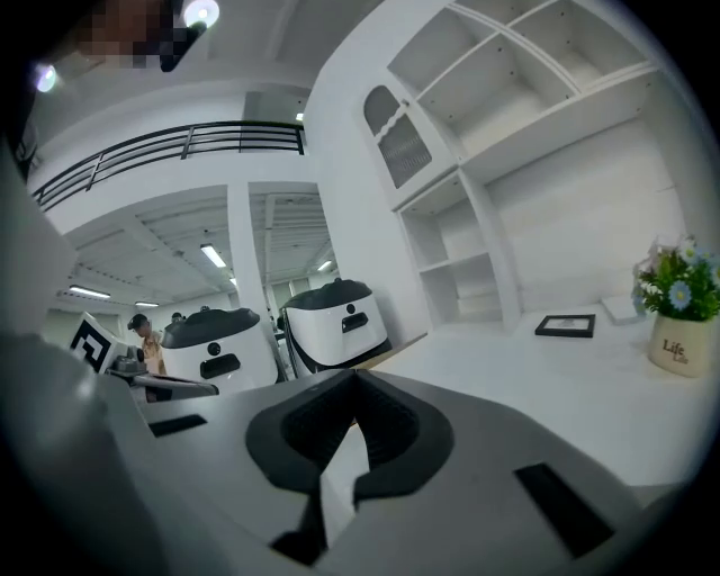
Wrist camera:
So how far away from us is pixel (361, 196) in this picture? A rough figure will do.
Somewhere near 118 centimeters.
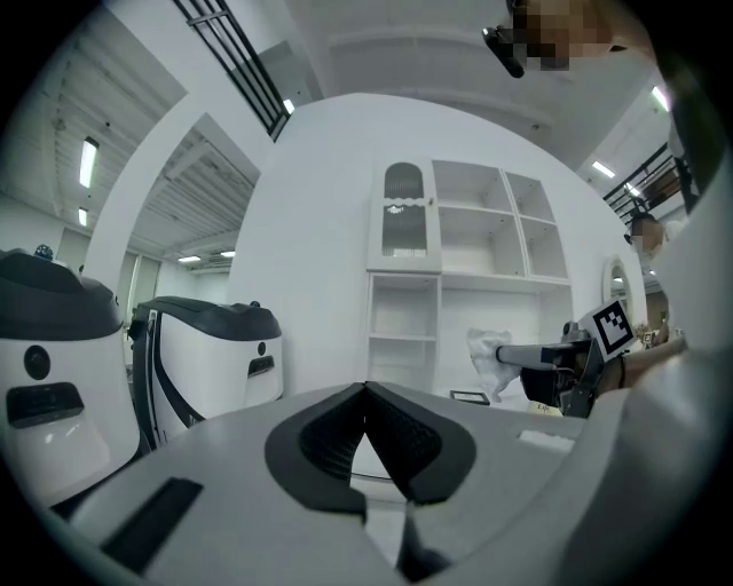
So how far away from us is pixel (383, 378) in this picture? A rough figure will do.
Somewhere near 84 centimeters.
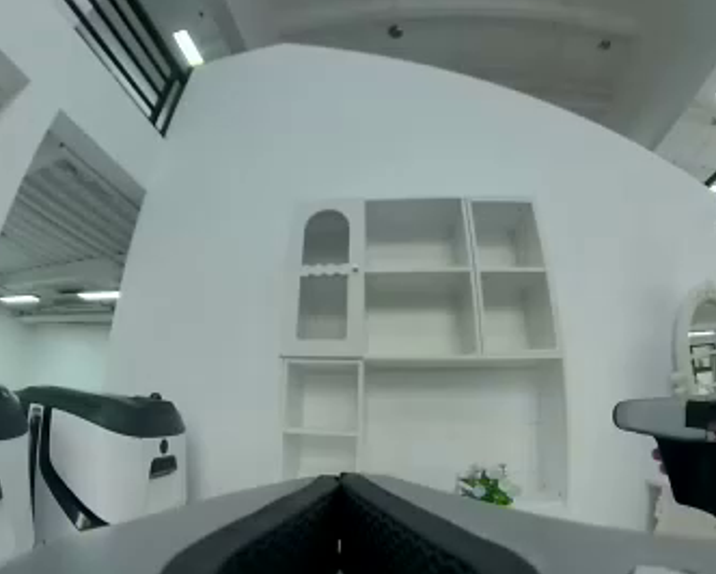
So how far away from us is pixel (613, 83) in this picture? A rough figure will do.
Somewhere near 399 centimeters.
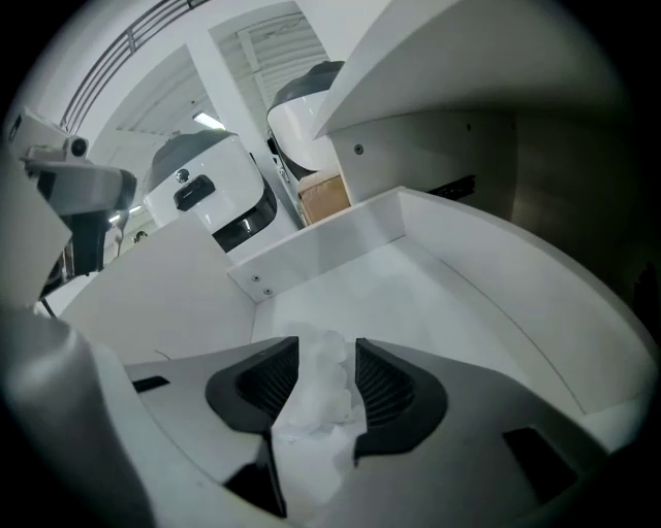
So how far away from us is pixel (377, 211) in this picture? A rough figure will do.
Somewhere near 22 centimeters.
